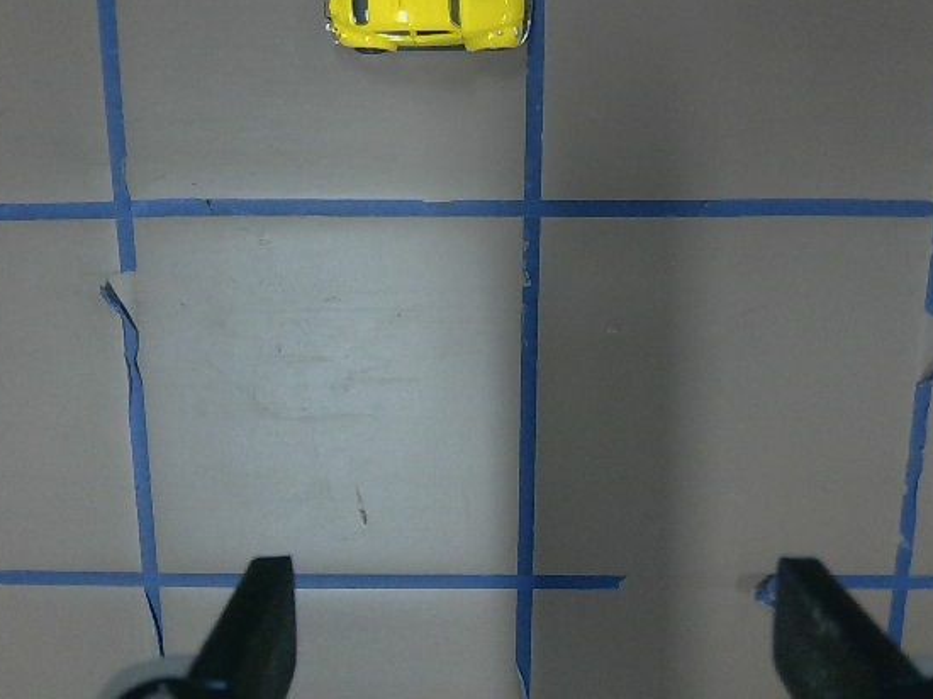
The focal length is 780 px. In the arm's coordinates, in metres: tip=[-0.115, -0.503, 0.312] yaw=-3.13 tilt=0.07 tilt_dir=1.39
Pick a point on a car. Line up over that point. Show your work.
Car: pixel (382, 4)
Spot straight below the gripper: (495, 299)
Gap right in the picture ~ -0.059 m
Gap up in the picture ~ 0.166 m
Picture right, in the arm's axes = (cos(yaw), sin(yaw)) = (cos(-3.13), sin(-3.13)) = (-1.000, -0.012)
Picture up, in the arm's axes = (-sin(yaw), cos(yaw)) = (0.012, -1.000)
Move = gap right * picture right + gap up * picture up = -0.059 * (-1.000, -0.012) + 0.166 * (0.012, -1.000) = (0.061, -0.165) m
Goal = tip + move = (-0.115, -0.503) + (0.061, -0.165) = (-0.054, -0.668) m
Distance to move = sqrt(0.061**2 + (-0.165)**2) = 0.176 m
Lined up already (within 0.02 m)? 0.176 >= 0.02, so no
